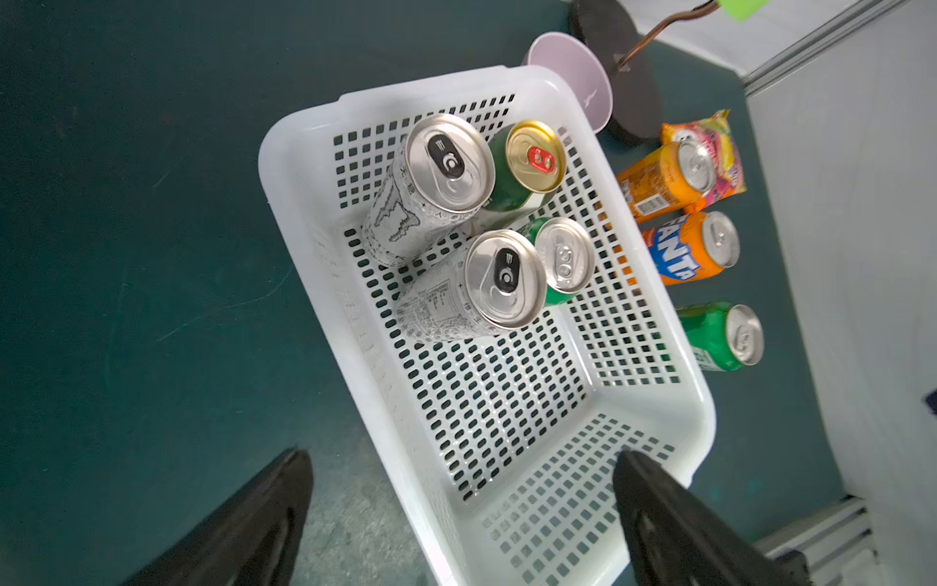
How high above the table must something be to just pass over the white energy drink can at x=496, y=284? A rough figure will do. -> 15 centimeters.
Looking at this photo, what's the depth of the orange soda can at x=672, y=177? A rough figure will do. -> 32 centimeters.
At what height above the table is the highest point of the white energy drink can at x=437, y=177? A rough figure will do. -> 15 centimeters.
